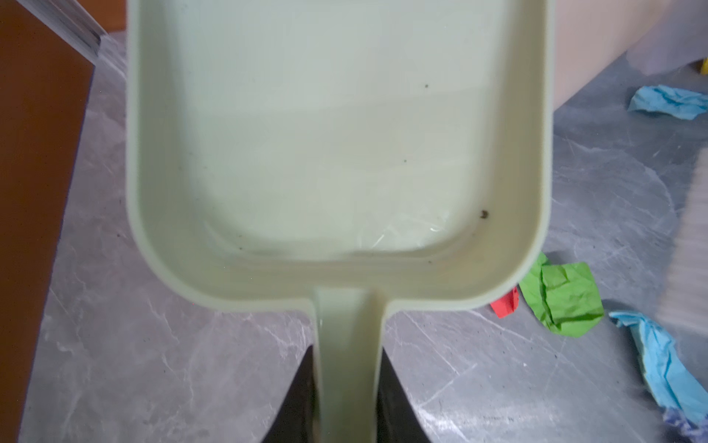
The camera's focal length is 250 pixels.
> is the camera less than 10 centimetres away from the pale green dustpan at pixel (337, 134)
Yes
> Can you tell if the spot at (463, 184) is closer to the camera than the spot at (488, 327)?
Yes
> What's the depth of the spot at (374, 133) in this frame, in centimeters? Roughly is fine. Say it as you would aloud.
Nine centimetres
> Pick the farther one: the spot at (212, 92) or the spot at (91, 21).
The spot at (91, 21)
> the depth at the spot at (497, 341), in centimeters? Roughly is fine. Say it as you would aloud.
Twenty-five centimetres
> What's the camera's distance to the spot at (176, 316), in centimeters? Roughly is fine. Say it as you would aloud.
Twenty-eight centimetres
